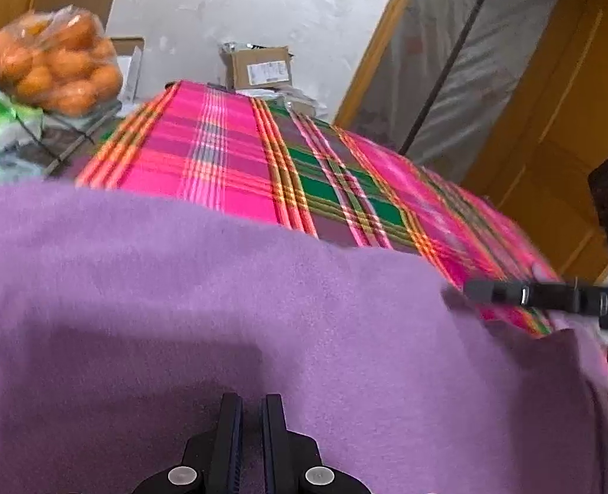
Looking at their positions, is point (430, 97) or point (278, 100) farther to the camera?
point (430, 97)

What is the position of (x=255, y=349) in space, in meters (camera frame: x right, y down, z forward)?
(-0.019, 0.040, 0.137)

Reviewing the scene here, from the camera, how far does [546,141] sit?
4.194 feet

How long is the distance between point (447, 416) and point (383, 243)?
0.573 feet

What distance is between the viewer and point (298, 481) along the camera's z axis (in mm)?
69

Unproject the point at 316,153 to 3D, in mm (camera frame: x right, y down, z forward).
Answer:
(17, -116, 440)

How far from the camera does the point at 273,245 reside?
186 millimetres

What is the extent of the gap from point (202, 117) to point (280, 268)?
0.293 meters

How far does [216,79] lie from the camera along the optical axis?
1257mm

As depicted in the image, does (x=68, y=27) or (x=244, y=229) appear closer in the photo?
(x=244, y=229)

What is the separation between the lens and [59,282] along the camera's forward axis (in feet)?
0.374

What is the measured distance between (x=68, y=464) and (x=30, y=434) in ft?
0.052

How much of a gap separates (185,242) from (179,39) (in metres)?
1.324

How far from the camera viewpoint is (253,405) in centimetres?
12.0

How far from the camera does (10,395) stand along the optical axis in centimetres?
8.1

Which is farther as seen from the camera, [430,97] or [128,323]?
[430,97]

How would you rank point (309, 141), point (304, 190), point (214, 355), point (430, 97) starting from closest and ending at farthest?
1. point (214, 355)
2. point (304, 190)
3. point (309, 141)
4. point (430, 97)

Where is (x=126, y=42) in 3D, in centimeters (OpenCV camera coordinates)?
(-61.6, -79.9, 109.2)

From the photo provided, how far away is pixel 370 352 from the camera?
0.543 feet

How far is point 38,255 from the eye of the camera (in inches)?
4.60

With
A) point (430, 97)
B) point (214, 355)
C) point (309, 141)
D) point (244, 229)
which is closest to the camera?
point (214, 355)

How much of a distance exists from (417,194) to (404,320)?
0.338 meters

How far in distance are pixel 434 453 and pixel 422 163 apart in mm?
1850
